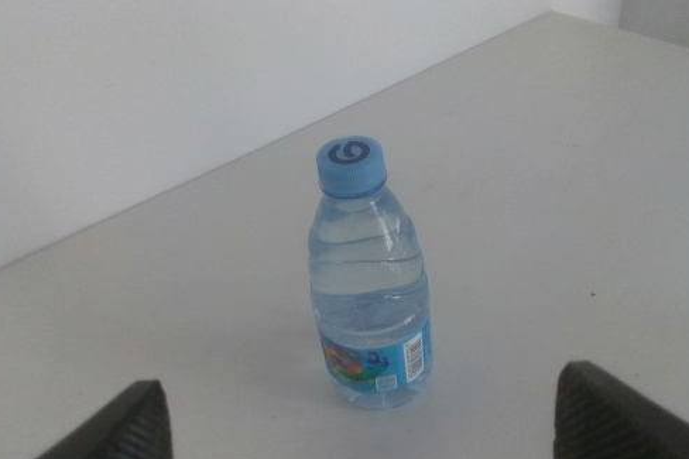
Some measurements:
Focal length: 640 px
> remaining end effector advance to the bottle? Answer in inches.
roughly 7.7 in
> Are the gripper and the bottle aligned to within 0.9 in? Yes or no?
no
